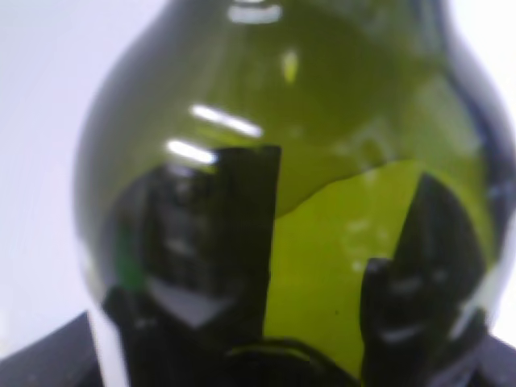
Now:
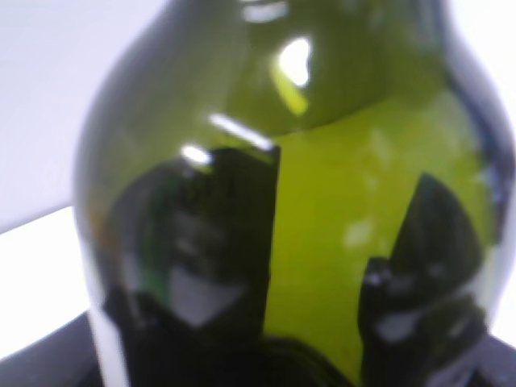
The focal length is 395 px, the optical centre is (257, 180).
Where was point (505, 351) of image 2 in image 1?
on the gripper
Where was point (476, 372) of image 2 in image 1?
on the gripper
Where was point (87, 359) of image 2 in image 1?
on the gripper
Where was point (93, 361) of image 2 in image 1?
on the gripper
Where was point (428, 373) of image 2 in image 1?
on the gripper
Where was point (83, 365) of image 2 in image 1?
on the gripper
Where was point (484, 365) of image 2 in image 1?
on the gripper
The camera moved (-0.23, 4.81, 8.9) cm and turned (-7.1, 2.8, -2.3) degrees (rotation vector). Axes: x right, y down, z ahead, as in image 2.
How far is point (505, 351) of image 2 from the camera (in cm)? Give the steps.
In image 1: it moves with the camera, so can't triangulate
Estimated depth ≈ 7.1 cm
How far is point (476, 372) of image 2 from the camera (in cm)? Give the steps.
In image 1: it moves with the camera, so can't triangulate
Estimated depth ≈ 6.6 cm
